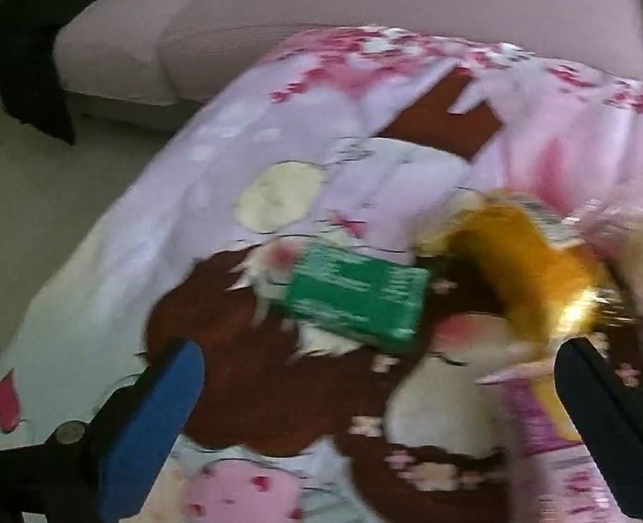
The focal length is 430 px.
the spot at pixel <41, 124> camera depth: 112.4 cm.
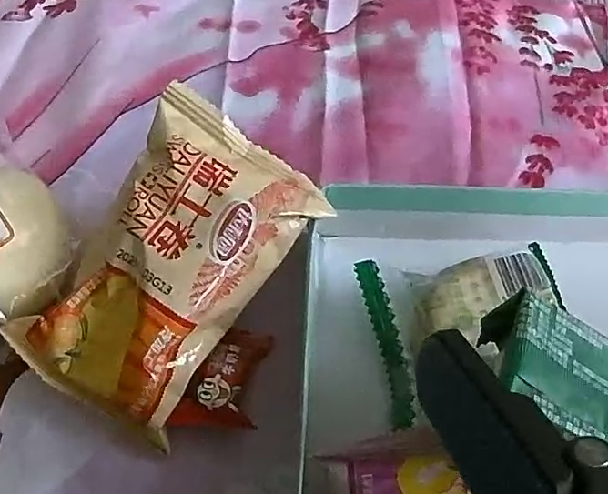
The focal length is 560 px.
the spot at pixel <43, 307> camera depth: 16.9 cm.
